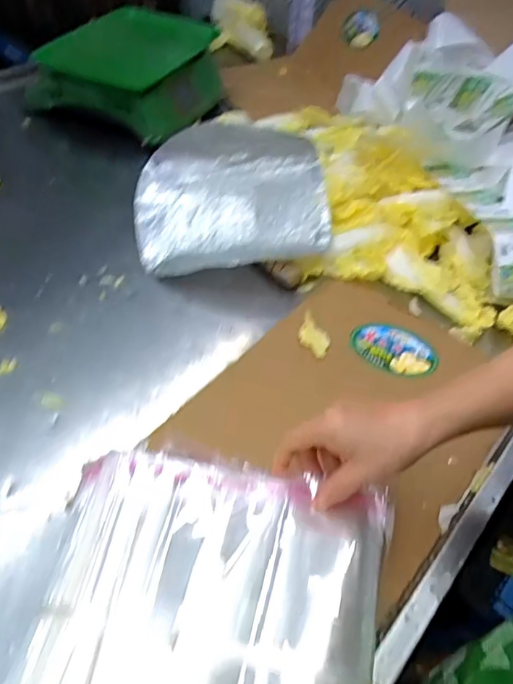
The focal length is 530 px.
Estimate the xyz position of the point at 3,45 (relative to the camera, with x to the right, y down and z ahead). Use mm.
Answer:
(-662, -775, 1382)

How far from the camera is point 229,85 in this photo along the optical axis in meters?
1.061

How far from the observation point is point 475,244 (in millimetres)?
702

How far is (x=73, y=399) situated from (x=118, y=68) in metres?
0.759

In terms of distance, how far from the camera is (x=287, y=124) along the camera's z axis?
2.848ft

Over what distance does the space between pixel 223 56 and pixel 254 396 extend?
86.9cm

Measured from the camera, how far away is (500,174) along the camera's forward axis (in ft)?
2.413

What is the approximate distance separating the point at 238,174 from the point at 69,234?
25.2cm

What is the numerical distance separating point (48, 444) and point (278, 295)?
0.322 m

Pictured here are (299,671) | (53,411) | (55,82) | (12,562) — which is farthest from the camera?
(55,82)

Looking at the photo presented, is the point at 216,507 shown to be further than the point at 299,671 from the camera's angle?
Yes

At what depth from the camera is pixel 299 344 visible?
598 millimetres

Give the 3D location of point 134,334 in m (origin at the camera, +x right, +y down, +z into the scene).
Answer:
(-0.143, -0.008, 0.620)

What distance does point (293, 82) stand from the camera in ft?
3.376

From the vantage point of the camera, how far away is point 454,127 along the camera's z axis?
32.75 inches

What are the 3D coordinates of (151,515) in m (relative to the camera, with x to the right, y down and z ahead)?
(-0.083, 0.137, 0.419)

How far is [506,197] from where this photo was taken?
712mm

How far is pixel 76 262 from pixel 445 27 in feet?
2.218

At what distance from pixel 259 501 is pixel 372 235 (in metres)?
0.410

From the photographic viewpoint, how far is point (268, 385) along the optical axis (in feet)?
1.938

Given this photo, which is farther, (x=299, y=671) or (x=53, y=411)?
(x=53, y=411)

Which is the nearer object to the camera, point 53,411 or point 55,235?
point 53,411

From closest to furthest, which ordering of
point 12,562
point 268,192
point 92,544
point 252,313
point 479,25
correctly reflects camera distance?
1. point 92,544
2. point 12,562
3. point 252,313
4. point 268,192
5. point 479,25
